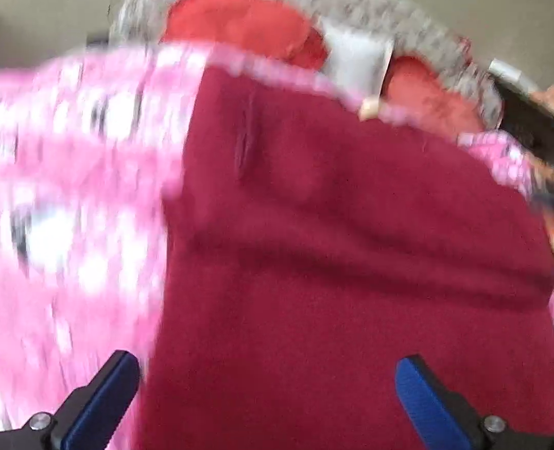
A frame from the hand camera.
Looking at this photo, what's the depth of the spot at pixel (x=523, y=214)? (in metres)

0.329

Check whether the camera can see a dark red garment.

yes

